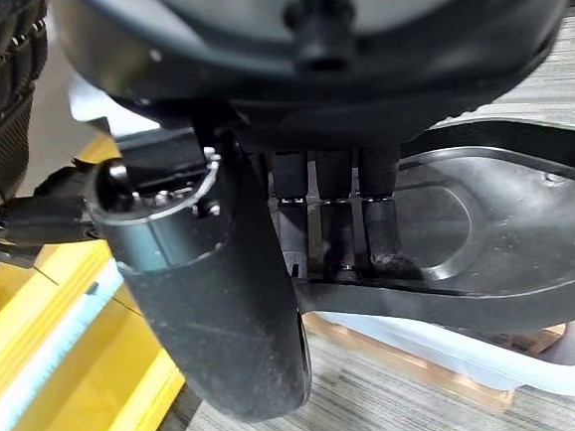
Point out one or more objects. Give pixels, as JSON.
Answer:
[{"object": "white plastic box", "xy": [430, 348]}, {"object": "yellow shelf", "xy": [80, 373]}]

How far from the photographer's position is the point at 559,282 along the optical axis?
9.8 cm

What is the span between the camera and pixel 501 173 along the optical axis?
0.578ft

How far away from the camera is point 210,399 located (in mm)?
77

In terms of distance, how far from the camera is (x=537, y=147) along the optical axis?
174 mm

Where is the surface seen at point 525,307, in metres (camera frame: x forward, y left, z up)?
(0.100, -0.082, -0.032)

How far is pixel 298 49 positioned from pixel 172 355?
0.226 ft

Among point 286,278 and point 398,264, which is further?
point 398,264

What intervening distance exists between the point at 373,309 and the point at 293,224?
0.162ft

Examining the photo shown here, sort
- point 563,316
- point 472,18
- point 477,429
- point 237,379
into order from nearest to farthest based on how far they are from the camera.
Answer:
point 472,18
point 237,379
point 563,316
point 477,429

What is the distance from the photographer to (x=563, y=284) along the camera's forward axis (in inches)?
3.78

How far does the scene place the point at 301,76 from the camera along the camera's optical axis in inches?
2.04

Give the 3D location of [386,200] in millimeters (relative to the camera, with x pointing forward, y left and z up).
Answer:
(123, -41, 6)

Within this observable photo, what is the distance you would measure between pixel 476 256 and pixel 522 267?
1.7 cm

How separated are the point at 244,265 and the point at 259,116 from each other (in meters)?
0.031

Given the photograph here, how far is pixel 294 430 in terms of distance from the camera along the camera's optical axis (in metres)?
0.733

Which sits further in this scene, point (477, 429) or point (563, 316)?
point (477, 429)

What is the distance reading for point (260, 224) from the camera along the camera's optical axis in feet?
0.225
